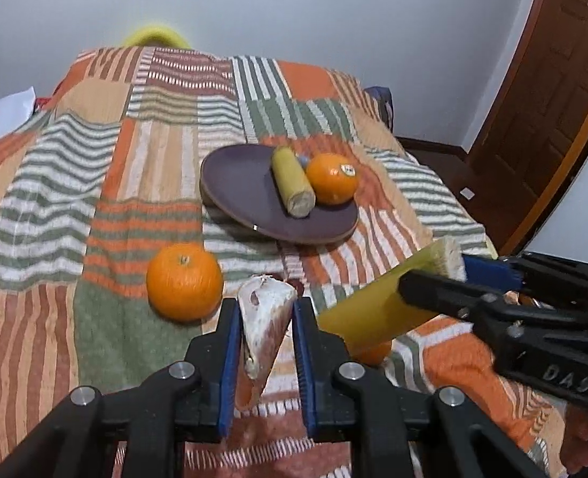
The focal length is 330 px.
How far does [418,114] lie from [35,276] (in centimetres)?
209.0

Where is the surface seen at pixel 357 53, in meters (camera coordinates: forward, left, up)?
(1.438, -0.331, 0.920)

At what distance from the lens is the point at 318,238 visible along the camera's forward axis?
336mm

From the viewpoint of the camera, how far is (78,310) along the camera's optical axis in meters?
0.202

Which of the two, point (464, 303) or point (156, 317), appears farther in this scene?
point (156, 317)

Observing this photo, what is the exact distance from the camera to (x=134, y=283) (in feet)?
0.853

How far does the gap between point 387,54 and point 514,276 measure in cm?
169.3

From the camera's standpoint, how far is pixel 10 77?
2.962 ft

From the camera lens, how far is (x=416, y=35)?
142.6 cm

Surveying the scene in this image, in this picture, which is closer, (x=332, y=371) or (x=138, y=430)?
(x=138, y=430)

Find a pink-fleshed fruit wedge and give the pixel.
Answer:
(263,329)

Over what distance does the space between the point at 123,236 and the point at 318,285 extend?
0.635 feet

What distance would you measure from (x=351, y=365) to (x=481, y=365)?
30.1 cm

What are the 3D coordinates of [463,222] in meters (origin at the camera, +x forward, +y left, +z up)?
(0.475, -0.272, 0.024)

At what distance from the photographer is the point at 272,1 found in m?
1.136

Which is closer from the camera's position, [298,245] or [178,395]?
[178,395]

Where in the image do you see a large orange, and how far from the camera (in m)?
(184, 281), 0.234 m

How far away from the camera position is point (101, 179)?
12.38 inches

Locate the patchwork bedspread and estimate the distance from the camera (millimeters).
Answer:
(44,211), 262 millimeters

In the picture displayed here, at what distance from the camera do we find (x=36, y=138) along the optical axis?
0.312 m

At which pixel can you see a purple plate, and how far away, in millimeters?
(236,179), 383 millimeters
